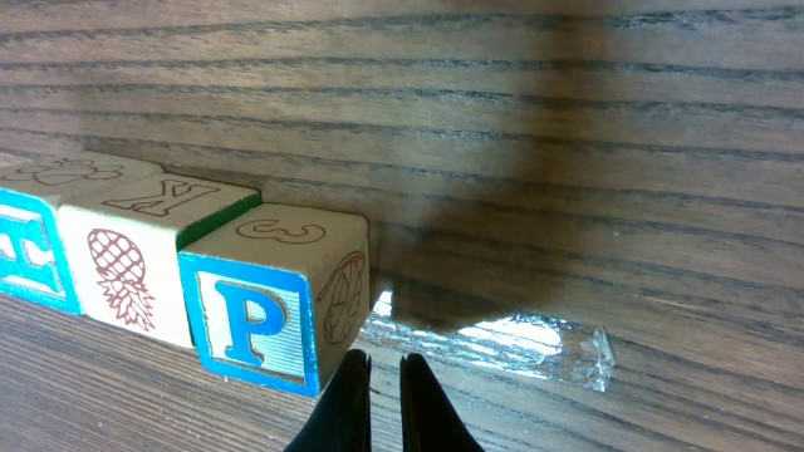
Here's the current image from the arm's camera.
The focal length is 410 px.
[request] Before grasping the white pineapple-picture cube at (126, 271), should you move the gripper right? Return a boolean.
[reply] False
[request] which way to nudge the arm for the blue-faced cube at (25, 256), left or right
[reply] left
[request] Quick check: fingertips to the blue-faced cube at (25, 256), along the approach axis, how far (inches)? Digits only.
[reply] 0.4
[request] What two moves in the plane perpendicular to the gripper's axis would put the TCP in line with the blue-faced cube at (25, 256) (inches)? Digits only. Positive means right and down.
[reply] [-3.4, -1.0]
